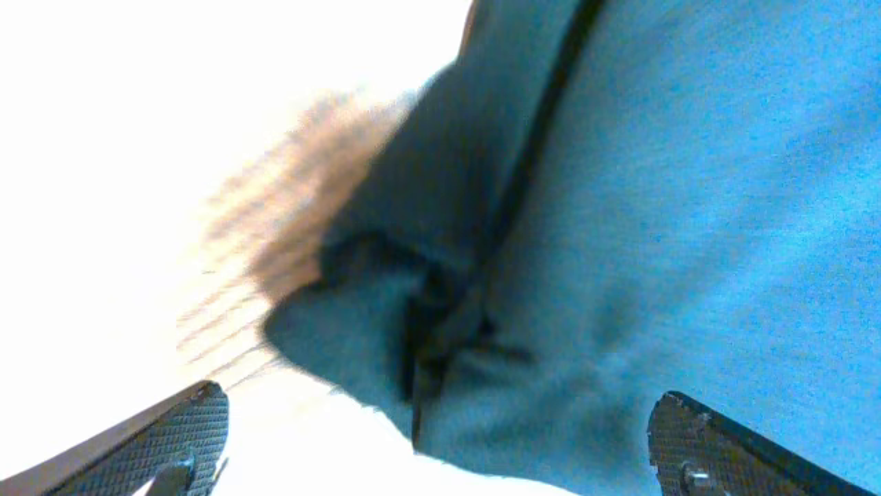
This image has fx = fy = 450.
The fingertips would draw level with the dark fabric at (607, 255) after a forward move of 5 cm.
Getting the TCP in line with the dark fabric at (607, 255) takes 5 cm right and 1 cm up.
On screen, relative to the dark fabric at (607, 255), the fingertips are lower.
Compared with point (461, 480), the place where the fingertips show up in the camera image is higher.
